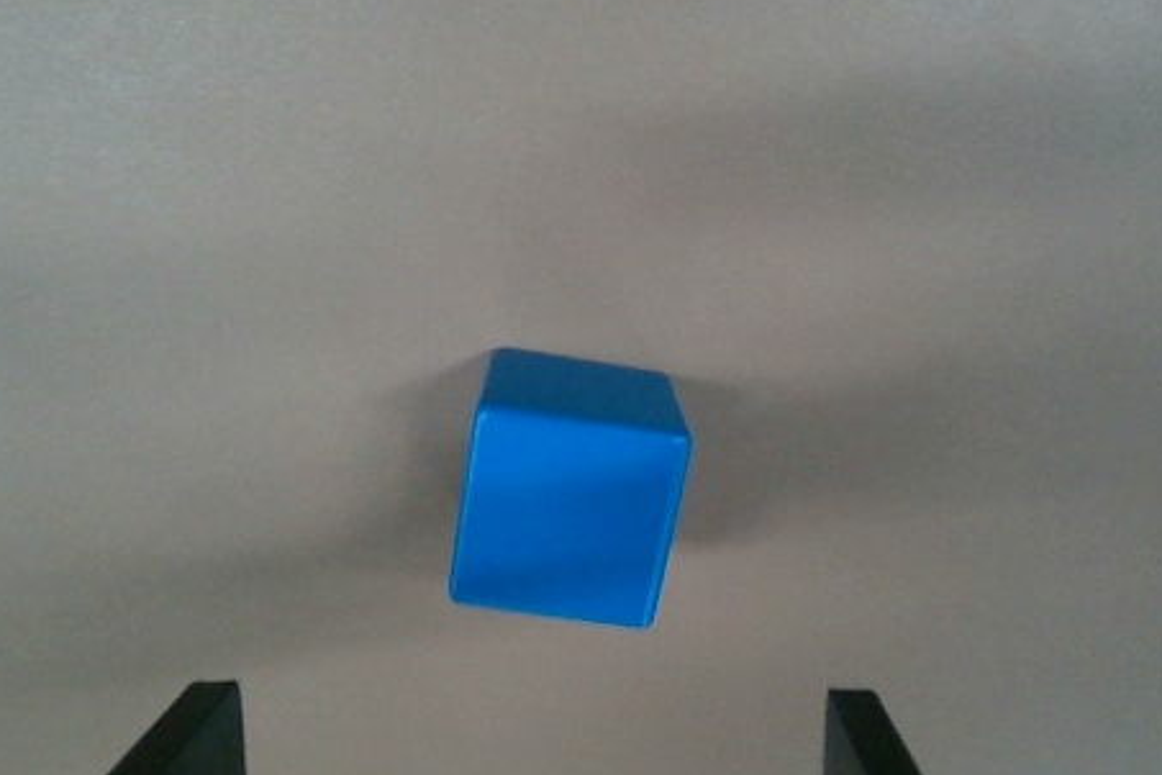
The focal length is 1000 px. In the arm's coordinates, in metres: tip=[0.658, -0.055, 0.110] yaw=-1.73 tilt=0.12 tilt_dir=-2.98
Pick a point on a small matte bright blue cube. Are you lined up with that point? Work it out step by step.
Small matte bright blue cube: pixel (578, 465)
Where the gripper would land: (547, 544)
Error right in the image ≈ 0.007 m
Error up in the image ≈ 0.019 m
Image right, in the arm's axes = (cos(yaw), sin(yaw)) = (cos(-1.73), sin(-1.73)) = (-0.159, -0.987)
Image up, in the arm's axes = (-sin(yaw), cos(yaw)) = (0.987, -0.159)
Move = error right × image right + error up × image up = 0.007 × (-0.159, -0.987) + 0.019 × (0.987, -0.159) = (0.018, -0.010) m
New position = tip + move = (0.658, -0.055) + (0.018, -0.010) = (0.676, -0.065) m
Distance to move = √(0.018² + (-0.010)²) = 0.021 m
Lined up (within 0.02 m)? 0.021 ≥ 0.02, so no
